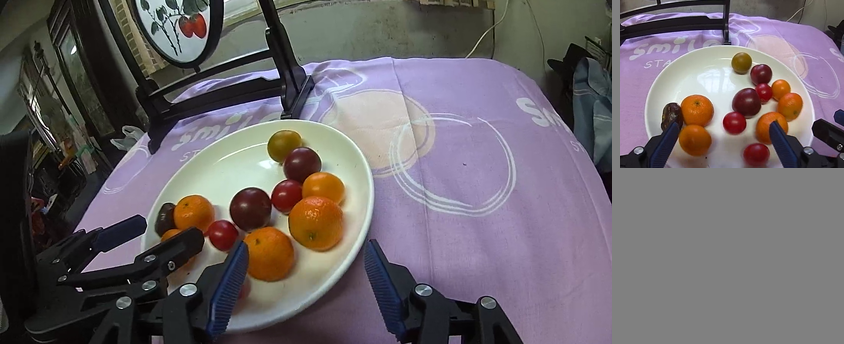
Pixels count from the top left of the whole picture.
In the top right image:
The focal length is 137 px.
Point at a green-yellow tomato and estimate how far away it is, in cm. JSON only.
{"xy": [741, 63], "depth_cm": 24.3}
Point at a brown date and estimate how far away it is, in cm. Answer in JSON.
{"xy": [671, 115], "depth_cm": 15.3}
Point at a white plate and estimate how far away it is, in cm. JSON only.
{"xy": [690, 74], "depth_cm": 24.6}
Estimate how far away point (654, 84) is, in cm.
19.6
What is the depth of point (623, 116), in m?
0.187
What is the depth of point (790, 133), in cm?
18.0
